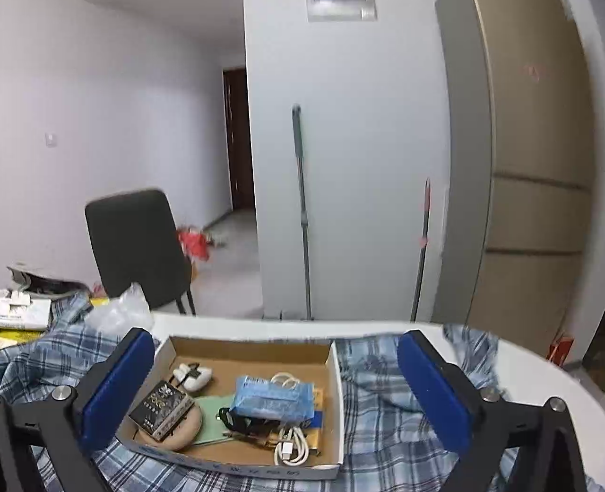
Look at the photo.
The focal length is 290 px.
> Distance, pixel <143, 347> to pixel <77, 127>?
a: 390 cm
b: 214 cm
b
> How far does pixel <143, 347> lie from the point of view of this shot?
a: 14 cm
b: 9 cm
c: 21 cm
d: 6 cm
b
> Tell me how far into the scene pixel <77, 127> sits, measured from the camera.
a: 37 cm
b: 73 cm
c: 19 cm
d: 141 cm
d
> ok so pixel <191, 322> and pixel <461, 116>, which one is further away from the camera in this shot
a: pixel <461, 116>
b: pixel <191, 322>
a
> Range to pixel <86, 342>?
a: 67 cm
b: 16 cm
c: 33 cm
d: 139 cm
c
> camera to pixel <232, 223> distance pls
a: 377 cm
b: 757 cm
a
